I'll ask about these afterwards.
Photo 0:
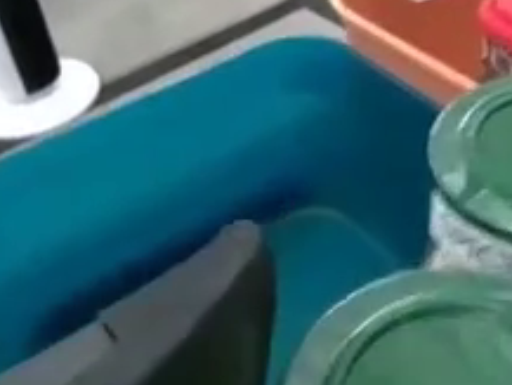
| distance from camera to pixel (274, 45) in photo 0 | 251 millimeters |
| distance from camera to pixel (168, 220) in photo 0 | 256 millimeters |
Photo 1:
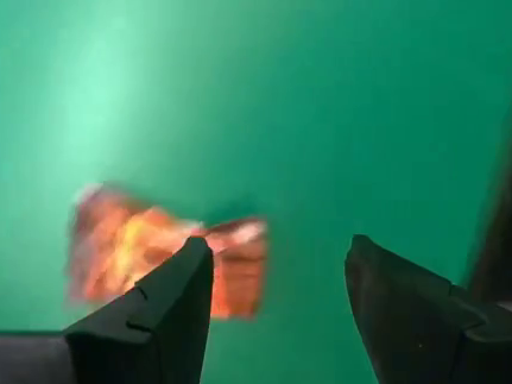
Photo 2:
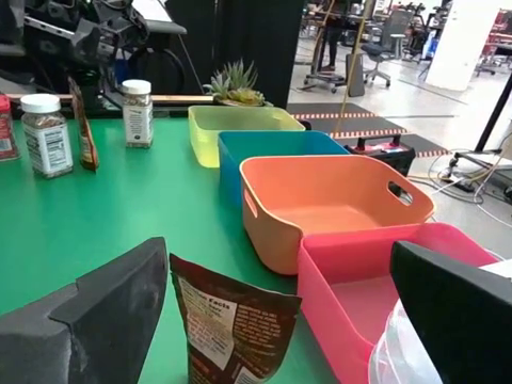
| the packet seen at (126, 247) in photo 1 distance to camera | 258 millimeters |
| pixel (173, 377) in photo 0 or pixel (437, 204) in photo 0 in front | pixel (173, 377) in photo 0 |
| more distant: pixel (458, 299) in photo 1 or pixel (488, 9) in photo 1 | pixel (488, 9) in photo 1 |
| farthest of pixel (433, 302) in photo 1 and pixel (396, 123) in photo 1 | pixel (396, 123) in photo 1 |
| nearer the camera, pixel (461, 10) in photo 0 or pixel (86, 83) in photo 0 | pixel (461, 10) in photo 0 |
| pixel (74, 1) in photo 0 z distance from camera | 2450 millimeters |
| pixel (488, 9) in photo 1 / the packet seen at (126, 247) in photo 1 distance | 317 millimeters |
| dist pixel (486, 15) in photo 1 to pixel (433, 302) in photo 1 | 306 millimeters |
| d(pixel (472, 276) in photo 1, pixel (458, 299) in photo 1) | 283 millimeters |
